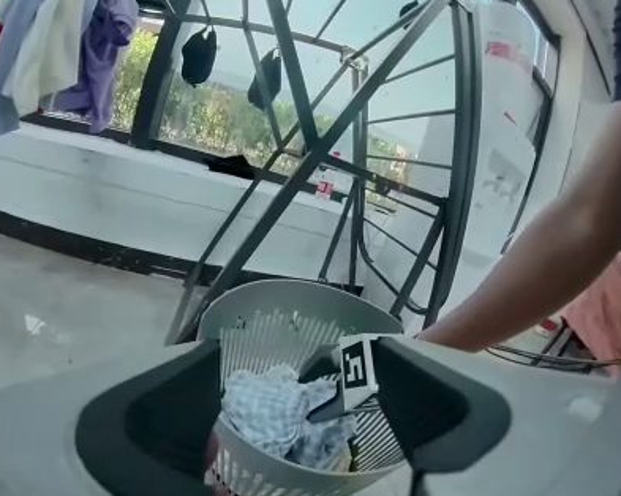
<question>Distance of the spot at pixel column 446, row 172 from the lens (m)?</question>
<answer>Estimated at 0.656 meters.</answer>
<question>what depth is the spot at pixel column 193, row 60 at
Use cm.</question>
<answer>Depth: 73.0 centimeters.</answer>
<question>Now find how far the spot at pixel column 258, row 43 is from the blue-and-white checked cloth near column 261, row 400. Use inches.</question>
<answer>Straight line: 48.2 inches.</answer>
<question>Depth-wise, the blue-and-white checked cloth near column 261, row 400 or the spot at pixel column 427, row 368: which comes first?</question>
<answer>The spot at pixel column 427, row 368 is closest.</answer>
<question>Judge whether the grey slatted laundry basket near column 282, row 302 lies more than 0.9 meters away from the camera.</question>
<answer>no</answer>
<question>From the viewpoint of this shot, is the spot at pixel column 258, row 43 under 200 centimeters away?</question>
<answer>yes</answer>
